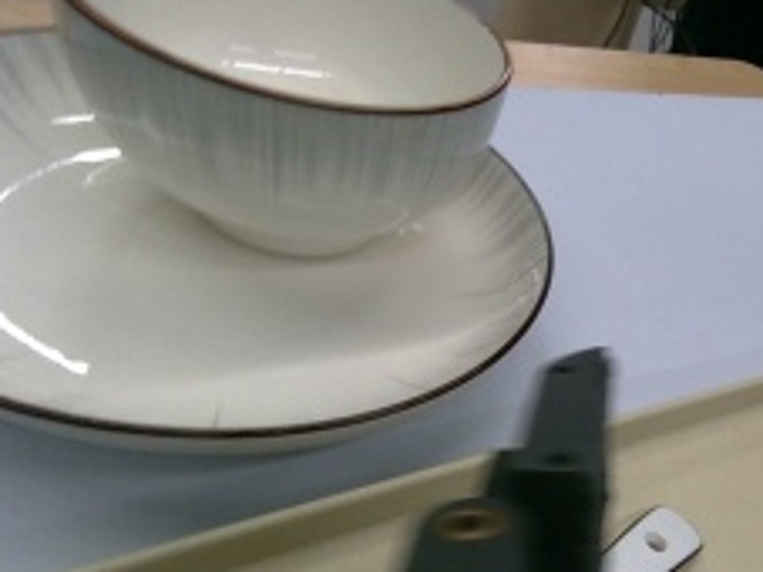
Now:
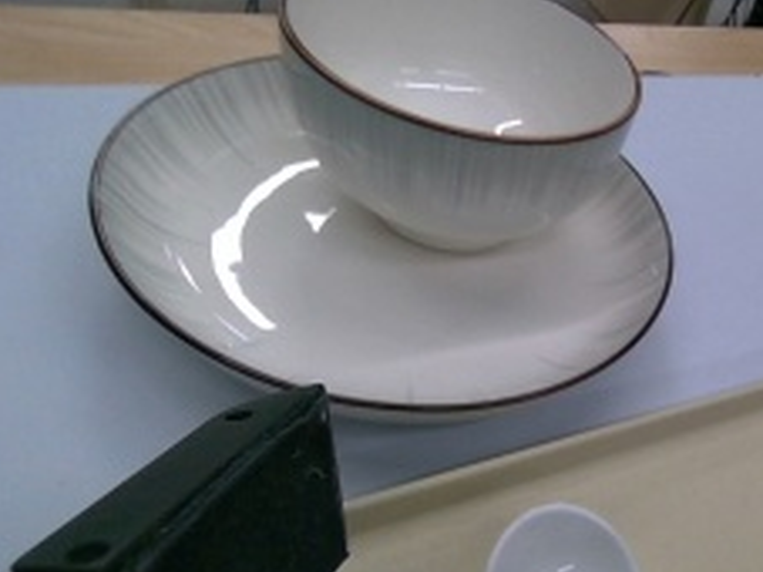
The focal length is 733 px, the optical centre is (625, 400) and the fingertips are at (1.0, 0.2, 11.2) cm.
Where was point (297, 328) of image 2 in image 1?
[67, 341]
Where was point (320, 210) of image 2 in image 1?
[128, 208]
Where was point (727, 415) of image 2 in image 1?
[614, 443]
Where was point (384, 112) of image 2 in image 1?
[171, 66]
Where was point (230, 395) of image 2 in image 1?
out of view
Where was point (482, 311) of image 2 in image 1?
[322, 324]
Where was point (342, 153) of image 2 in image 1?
[136, 131]
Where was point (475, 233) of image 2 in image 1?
[311, 229]
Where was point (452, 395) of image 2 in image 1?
[269, 418]
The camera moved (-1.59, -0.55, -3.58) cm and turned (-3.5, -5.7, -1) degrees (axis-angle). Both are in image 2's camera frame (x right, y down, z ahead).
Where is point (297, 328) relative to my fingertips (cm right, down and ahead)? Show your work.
Same point in image 1: (67, 341)
Lens distortion: small
Corrected for the turn = (67, 341) rotated by (3.5, 5.7, 1) degrees = (173, 292)
Disparity in x = 173 - 297 = -124 px
Pixels from centre = 173 - 625 = -452 px
Depth = (focal length * move right - pixels from centre * move ahead) / disparity = (733 * (-1.59) - (-452) * (-3.58)) / (-124) = (-1165.47 - 1618.16) / (-124) = -2783.63 / (-124) = 22.4 cm
Right of the camera = (x - centre x) * depth / focal length = (297 - 625) * 22.4 / 733 = -10.0 cm
Down from the camera = (y - centre y) * depth / focal length = (328 - 400) * 22.4 / 733 = -2.2 cm
Offset = (right, down, depth) - fingertips = (-10.0, -2.2, 22.4) - (1.0, 0.2, 11.2) = (-11.0, -2.4, 11.2) cm
Between the fingers? no
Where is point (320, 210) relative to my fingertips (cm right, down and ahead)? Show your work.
Same point in image 1: (128, 208)
Lens distortion: small
Corrected for the turn = (128, 208) rotated by (3.5, 5.7, 1) degrees = (224, 165)
Disparity in x = 224 - 320 = -96 px
Pixels from centre = 224 - 625 = -401 px
Depth = (focal length * move right - pixels from centre * move ahead) / disparity = (733 * (-1.59) - (-401) * (-3.58)) / (-96) = (-1165.47 - 1435.58) / (-96) = -2601.05 / (-96) = 27.1 cm
Right of the camera = (x - centre x) * depth / focal length = (320 - 625) * 27.1 / 733 = -11.3 cm
Down from the camera = (y - centre y) * depth / focal length = (210 - 400) * 27.1 / 733 = -7.0 cm
Offset = (right, down, depth) - fingertips = (-11.3, -7.0, 27.1) - (1.0, 0.2, 11.2) = (-12.3, -7.2, 15.9) cm
Between the fingers? no
